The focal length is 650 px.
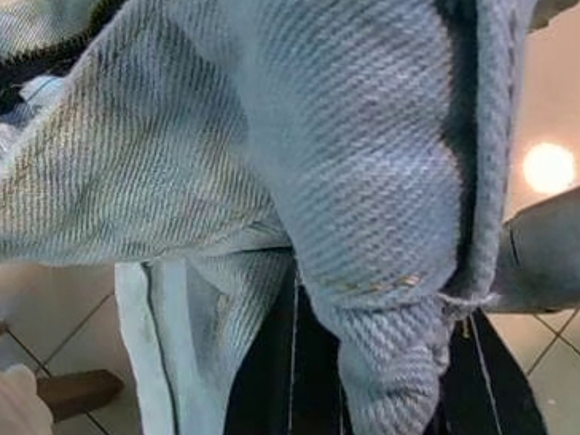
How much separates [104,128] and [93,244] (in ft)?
0.081

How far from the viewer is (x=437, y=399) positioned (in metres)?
0.068

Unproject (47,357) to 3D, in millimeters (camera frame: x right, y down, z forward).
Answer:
(-337, 193, 925)

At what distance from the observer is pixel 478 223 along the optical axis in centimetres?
6.2

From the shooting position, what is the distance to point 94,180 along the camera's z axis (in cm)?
9.5

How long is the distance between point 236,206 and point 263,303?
1.6cm

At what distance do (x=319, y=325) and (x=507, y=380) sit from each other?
0.022m

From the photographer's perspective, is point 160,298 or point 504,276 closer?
point 160,298

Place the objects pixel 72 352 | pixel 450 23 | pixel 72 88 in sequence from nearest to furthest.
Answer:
pixel 450 23 < pixel 72 88 < pixel 72 352

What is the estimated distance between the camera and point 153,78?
0.079m

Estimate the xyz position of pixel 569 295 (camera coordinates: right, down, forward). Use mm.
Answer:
(186, 52, 424)

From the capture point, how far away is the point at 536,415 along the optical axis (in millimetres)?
70

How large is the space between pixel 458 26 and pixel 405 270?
2.3 centimetres

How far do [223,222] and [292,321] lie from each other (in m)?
0.026

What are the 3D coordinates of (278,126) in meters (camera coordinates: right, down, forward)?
(-0.001, -0.009, 0.065)

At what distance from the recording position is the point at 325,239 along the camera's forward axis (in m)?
0.062

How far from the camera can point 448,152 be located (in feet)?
0.195

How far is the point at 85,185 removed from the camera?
0.312 ft

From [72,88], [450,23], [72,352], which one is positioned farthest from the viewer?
[72,352]

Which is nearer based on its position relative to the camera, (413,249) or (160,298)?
(413,249)

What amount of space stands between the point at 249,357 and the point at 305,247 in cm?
2.1

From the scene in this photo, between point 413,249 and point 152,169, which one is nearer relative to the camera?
point 413,249

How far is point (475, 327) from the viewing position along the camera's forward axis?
0.247 feet
